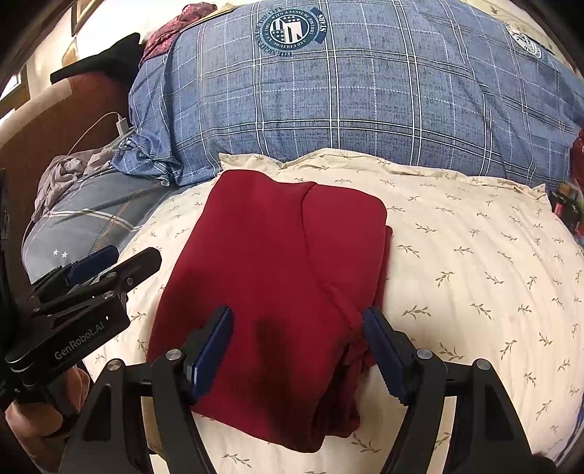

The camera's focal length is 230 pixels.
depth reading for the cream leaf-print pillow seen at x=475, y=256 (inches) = 7.8
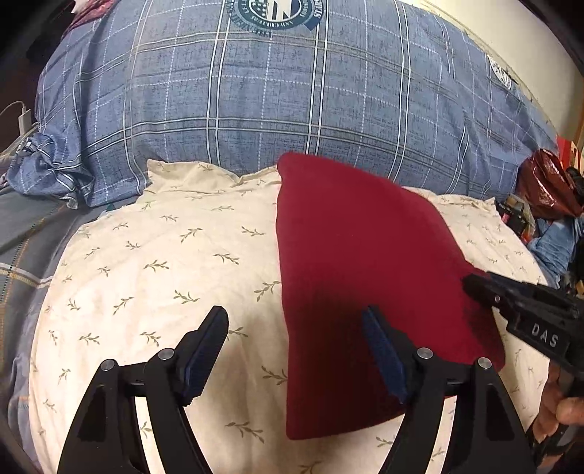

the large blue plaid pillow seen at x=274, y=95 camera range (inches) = 11.0
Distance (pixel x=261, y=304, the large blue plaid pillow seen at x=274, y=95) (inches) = 11.5
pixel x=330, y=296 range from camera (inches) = 5.6
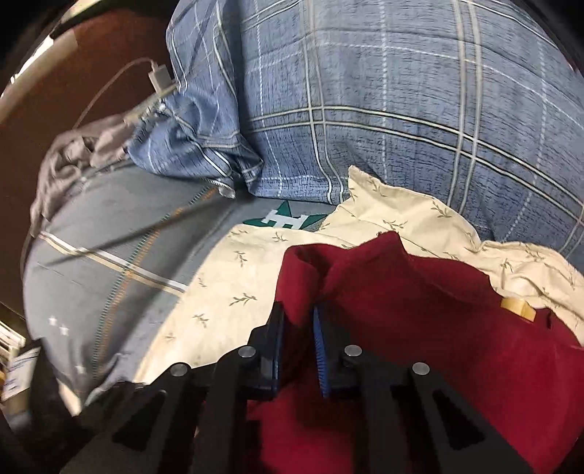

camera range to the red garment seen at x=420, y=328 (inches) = 4.7
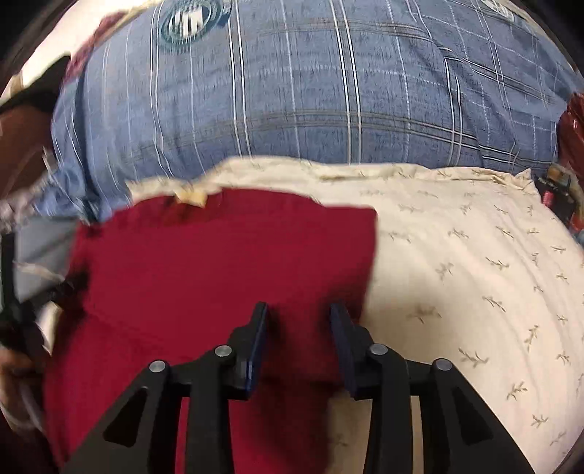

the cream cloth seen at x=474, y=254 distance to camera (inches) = 6.2
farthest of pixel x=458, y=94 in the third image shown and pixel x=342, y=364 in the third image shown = pixel x=458, y=94 in the third image shown
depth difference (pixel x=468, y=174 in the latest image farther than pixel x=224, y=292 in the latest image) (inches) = 4.2
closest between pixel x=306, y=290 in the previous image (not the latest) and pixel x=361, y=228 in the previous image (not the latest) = pixel x=306, y=290 in the previous image (not the latest)
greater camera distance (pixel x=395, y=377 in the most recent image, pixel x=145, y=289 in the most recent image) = pixel x=145, y=289 in the most recent image
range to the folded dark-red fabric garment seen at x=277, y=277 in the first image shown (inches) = 6.7
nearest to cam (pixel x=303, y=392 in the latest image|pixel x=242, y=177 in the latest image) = pixel x=303, y=392 in the latest image
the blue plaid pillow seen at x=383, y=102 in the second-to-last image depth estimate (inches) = 7.0
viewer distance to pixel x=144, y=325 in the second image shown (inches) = 6.1
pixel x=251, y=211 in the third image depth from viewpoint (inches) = 11.8
